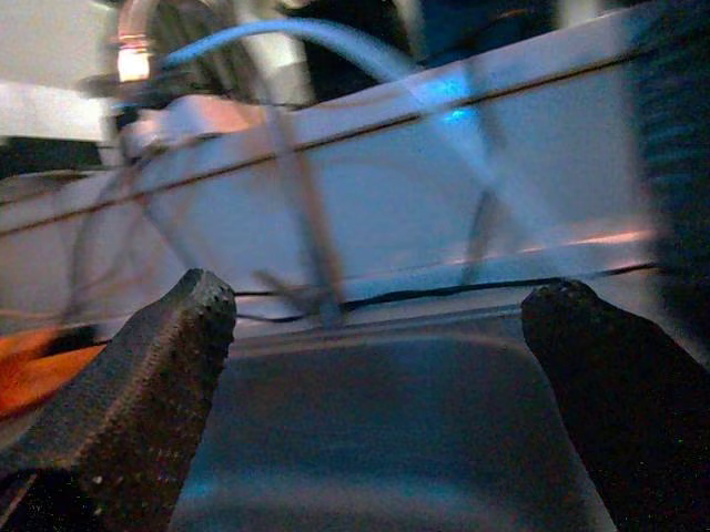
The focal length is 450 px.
**Question:** Point x=487, y=265 is less than 19 centimetres from camera, true?
**Answer:** nope

**Question:** Point x=499, y=99 is less than 20 centimetres from camera, true?
**Answer:** nope

**Question:** Point x=575, y=295 is less than 5 centimetres from camera, true?
**Answer:** nope

**Question:** Point x=137, y=191 is less than 100 centimetres from camera, true?
**Answer:** yep

